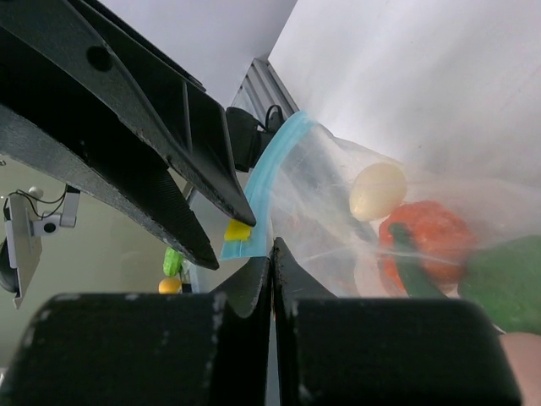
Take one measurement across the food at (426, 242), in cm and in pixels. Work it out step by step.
Real span ≈ 7.7 cm
Edge pixels: (424, 200), (429, 276)
Apparent span = √((429 - 424)² + (276 - 200)²) = 76 px
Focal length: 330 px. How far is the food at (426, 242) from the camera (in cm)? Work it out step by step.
Depth = focal length · real span / apparent span = 330 · 7.7 / 76 = 33.4 cm
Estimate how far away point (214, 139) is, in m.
0.153
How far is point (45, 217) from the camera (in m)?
0.746
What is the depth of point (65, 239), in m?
1.548
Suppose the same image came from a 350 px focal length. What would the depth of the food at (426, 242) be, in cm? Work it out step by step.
Depth = focal length · real span / apparent span = 350 · 7.7 / 76 = 35.5 cm
